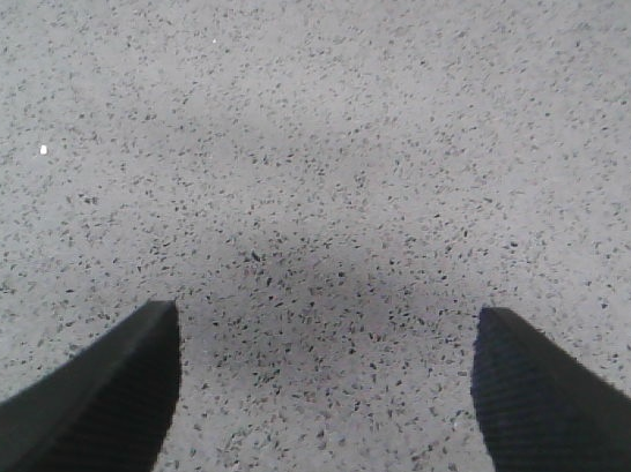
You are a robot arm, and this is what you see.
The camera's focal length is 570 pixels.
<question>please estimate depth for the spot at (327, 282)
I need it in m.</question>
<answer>0.256</answer>
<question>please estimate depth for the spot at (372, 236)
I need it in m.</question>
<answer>0.264</answer>
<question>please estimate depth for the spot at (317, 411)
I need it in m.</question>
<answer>0.237</answer>
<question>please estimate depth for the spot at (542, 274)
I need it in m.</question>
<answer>0.256</answer>
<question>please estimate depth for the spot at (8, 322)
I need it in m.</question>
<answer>0.253</answer>
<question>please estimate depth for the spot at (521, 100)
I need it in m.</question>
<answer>0.290</answer>
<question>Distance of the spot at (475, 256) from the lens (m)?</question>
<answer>0.259</answer>
